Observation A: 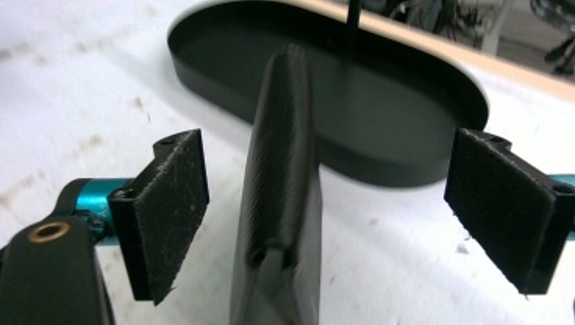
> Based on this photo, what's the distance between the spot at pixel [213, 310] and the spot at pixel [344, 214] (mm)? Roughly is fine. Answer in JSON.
{"value_mm": 98}
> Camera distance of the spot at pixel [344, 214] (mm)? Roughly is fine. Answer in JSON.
{"value_mm": 223}
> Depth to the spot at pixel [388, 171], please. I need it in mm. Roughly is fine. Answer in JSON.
{"value_mm": 227}
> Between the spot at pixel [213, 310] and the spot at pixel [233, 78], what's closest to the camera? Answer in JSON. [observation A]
{"value": "spot at pixel [213, 310]"}
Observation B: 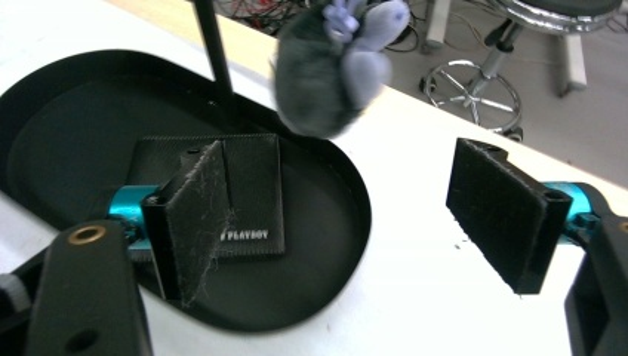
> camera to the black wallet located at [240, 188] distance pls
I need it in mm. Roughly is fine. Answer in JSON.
{"value_mm": 232}
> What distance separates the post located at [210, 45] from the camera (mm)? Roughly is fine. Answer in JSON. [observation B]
{"value_mm": 208}
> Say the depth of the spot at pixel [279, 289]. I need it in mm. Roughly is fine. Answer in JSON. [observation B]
{"value_mm": 212}
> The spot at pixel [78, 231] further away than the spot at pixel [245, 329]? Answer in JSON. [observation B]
{"value": false}
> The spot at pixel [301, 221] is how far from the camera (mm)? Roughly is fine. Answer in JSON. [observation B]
{"value_mm": 238}
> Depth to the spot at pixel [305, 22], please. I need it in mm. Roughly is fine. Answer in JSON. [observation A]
{"value_mm": 366}
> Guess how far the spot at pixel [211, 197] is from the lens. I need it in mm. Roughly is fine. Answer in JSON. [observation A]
{"value_mm": 232}
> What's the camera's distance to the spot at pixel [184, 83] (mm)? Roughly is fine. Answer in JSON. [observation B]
{"value_mm": 285}
